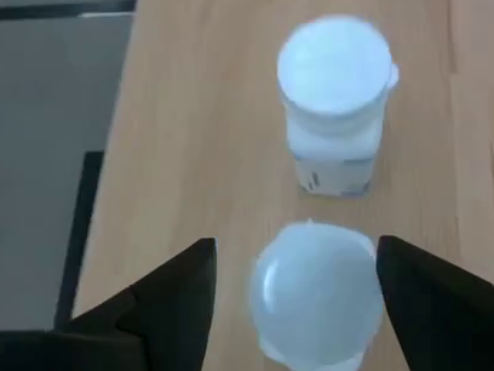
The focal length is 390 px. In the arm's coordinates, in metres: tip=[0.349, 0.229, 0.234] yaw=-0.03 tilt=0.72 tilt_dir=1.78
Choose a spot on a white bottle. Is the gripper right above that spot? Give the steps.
White bottle: at (338, 72)
Spot straight below the gripper: (331, 304)
Gap right in the image ≈ 0.015 m
Gap up in the image ≈ 0.059 m
Image right, in the arm's axes = (cos(yaw), sin(yaw)) = (cos(-0.03), sin(-0.03)) = (1.000, -0.030)
Image up, in the arm's axes = (-sin(yaw), cos(yaw)) = (0.030, 1.000)
Move = gap right × image right + gap up × image up = 0.015 × (1.000, -0.030) + 0.059 × (0.030, 1.000) = (0.017, 0.059) m
New position = tip + move = (0.349, 0.229) + (0.017, 0.059) = (0.366, 0.288) m
Distance to move = √(0.017² + 0.059²) = 0.061 m
Lined up (within 0.02 m)? 0.061 ≥ 0.02, so no
